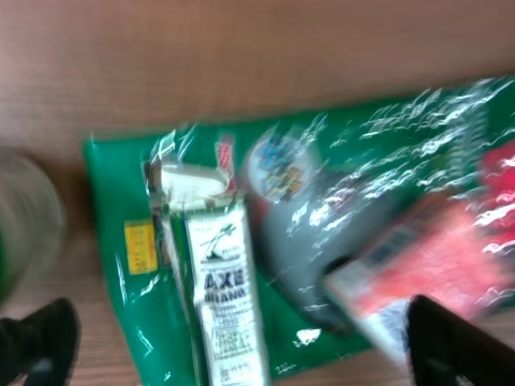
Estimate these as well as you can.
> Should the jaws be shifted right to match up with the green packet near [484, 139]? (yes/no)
yes
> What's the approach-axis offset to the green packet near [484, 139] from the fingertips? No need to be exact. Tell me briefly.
10 centimetres in the pointing direction.
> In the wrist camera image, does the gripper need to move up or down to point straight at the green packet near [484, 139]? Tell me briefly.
Up, in its own frame.
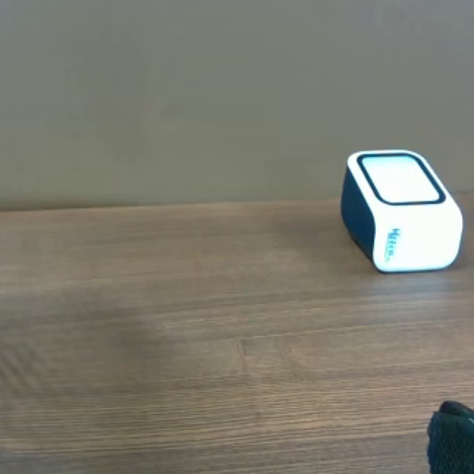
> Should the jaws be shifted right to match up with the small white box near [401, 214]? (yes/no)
yes
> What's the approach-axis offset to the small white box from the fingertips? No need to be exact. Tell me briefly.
35 centimetres in the pointing direction.
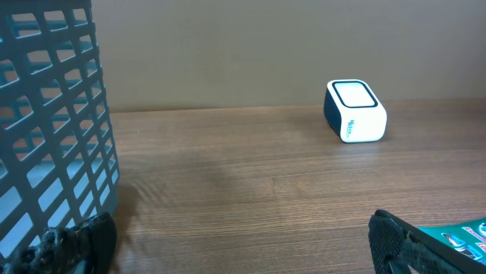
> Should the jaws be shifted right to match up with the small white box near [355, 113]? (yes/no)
yes
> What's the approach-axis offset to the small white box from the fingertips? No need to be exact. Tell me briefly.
35 centimetres in the pointing direction.
